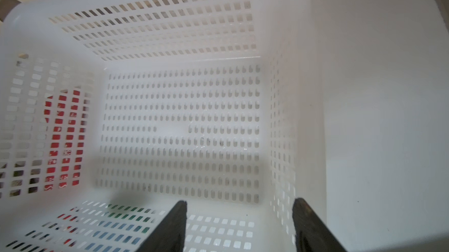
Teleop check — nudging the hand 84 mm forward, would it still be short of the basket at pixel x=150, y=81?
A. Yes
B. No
A. Yes
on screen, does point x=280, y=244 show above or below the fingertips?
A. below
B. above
A. below
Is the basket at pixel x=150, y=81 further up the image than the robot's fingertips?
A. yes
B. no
A. yes
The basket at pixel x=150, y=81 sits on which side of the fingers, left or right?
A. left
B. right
A. left
